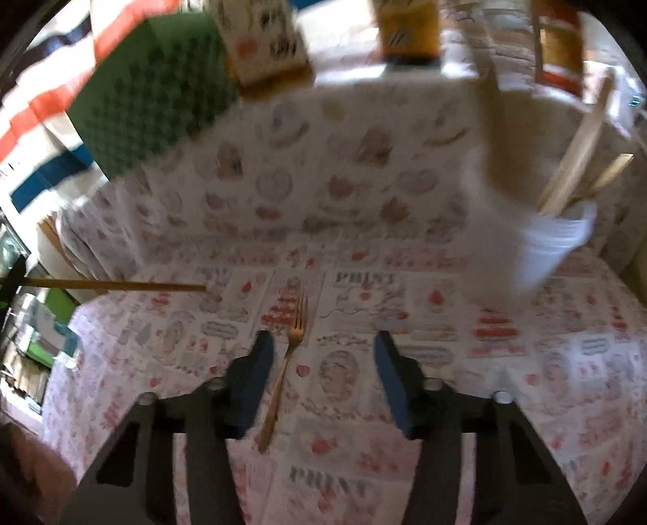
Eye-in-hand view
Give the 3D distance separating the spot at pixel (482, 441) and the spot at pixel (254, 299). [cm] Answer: I'd say 21.0 cm.
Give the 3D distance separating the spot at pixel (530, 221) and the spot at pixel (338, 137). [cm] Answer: I'd say 15.3 cm.
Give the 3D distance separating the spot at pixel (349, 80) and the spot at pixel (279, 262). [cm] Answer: I'd say 18.2 cm.
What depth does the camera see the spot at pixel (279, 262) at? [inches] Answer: 9.8 in from the camera.
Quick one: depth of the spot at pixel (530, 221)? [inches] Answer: 3.5 in.
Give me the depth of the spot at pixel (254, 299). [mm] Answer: It's roughly 226 mm from the lens.
